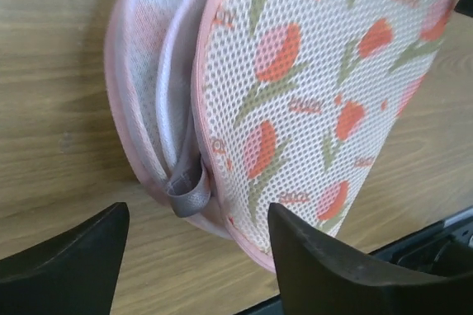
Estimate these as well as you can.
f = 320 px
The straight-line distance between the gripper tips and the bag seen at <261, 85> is 7 cm.
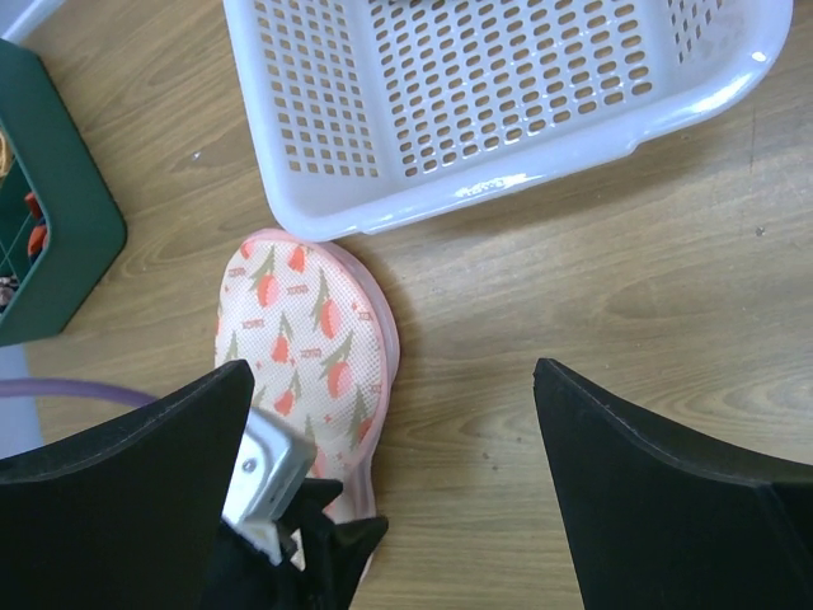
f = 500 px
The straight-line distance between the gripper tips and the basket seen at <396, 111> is 28 cm.
